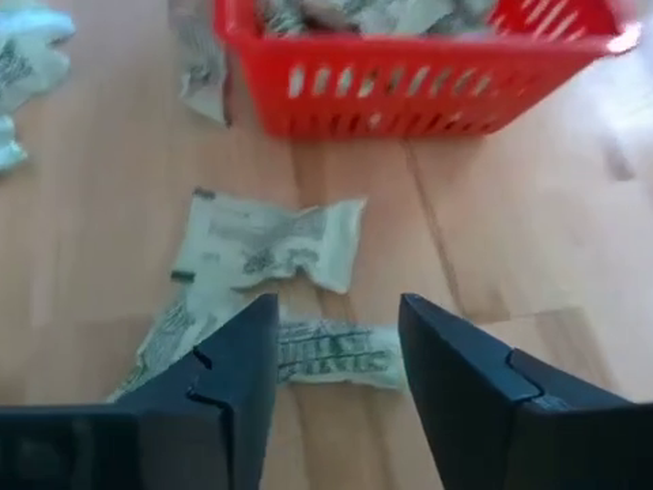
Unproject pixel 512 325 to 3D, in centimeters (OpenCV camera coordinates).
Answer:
(5.9, 2.6, 14.3)

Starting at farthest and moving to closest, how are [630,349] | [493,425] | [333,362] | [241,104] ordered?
[241,104] > [630,349] > [333,362] > [493,425]

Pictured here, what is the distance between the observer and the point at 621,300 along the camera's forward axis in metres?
0.151

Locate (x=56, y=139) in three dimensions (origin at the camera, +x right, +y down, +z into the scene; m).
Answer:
(-0.095, -0.037, 0.152)

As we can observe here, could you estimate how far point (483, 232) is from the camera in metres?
0.156

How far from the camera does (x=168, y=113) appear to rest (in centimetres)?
16.1

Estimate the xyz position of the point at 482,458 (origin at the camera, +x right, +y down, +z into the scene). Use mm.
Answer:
(24, 34, 71)

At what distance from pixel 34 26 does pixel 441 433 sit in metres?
0.195

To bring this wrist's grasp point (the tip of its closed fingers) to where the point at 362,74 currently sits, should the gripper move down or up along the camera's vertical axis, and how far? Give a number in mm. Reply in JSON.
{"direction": "up", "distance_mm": 64}

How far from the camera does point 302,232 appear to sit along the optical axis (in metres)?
0.139

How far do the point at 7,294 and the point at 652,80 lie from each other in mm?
260

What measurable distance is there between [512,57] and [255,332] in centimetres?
9.8

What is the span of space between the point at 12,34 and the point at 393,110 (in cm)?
14.2

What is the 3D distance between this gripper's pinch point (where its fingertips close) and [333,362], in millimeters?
19

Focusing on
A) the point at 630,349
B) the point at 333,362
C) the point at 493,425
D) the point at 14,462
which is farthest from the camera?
the point at 630,349

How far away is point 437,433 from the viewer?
0.087 meters

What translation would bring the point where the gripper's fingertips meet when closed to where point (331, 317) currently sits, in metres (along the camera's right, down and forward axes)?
(-0.005, 0.005, 0.028)

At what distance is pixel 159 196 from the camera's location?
14.8 centimetres

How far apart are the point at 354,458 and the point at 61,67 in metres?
0.167

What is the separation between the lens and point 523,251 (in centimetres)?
15.5

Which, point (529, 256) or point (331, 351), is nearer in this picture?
point (331, 351)

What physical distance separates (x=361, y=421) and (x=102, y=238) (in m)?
0.098

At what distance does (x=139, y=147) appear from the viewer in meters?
0.154

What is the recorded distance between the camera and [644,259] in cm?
15.9

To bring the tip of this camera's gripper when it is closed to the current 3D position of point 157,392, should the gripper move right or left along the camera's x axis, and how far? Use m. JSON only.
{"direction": "left", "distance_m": 0.029}

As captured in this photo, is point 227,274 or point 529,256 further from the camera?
point 529,256

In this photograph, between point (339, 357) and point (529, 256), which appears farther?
point (529, 256)
